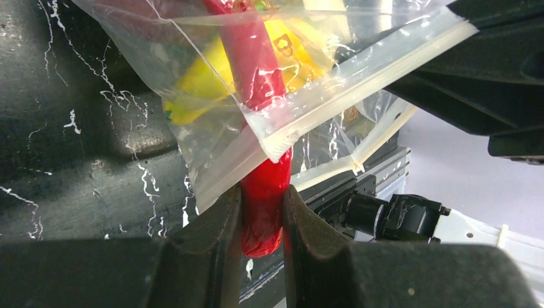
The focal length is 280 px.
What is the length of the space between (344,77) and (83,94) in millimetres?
175

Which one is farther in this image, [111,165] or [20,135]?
[111,165]

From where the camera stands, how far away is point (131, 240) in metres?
0.03

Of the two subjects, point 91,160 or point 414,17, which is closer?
point 414,17

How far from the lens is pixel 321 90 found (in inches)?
3.77

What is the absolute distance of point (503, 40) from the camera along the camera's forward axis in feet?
0.28

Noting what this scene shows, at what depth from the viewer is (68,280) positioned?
0.101ft

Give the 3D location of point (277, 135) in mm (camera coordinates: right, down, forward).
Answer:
(4, -7, 98)

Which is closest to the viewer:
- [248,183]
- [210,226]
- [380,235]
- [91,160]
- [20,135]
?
[210,226]

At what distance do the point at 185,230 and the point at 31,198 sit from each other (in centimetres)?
15.3

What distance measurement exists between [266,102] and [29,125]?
159 mm

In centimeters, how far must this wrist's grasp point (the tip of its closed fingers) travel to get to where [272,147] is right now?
5.4

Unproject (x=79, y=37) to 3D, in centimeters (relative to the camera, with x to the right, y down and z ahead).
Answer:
(-12.2, -7.7, 17.7)

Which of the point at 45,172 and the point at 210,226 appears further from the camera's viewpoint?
the point at 45,172

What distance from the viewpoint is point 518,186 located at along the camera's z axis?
21.49 inches

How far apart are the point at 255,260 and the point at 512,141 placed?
291 mm

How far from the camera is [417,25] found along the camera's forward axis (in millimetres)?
93

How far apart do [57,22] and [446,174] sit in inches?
28.50

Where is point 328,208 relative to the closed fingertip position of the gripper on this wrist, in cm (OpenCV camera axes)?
(10.0, 6.4, 28.9)

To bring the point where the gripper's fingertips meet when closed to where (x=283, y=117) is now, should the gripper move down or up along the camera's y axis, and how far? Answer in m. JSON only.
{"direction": "up", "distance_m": 0.032}

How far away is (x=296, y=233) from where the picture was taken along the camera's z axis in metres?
0.08

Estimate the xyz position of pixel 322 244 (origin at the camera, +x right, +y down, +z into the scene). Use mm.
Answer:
(14, 23, 71)

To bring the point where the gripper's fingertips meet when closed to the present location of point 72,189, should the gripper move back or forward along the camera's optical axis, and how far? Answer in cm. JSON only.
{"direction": "forward", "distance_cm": 4.0}

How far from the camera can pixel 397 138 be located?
0.65 meters

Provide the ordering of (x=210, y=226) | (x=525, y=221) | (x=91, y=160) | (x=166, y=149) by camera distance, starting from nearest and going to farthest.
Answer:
1. (x=210, y=226)
2. (x=91, y=160)
3. (x=166, y=149)
4. (x=525, y=221)

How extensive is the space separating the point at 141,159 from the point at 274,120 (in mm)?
159

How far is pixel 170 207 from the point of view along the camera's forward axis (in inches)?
9.67
